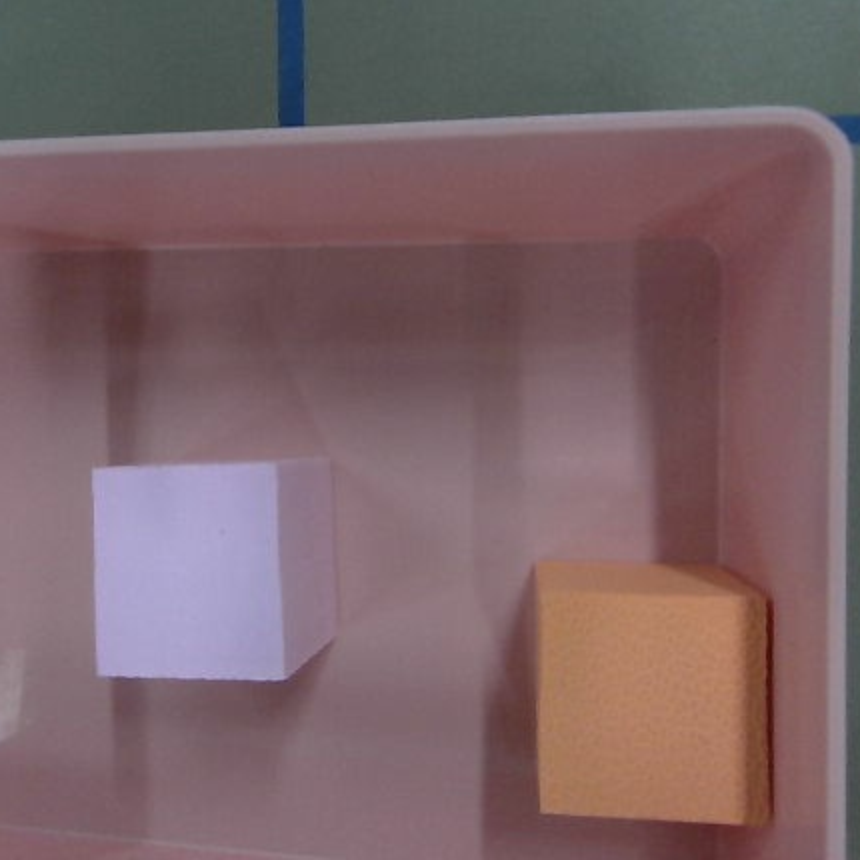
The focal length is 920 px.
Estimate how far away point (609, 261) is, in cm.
32.1
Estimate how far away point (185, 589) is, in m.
0.280
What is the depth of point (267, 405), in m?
0.342
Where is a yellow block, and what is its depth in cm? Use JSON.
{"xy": [651, 649], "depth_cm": 25.6}
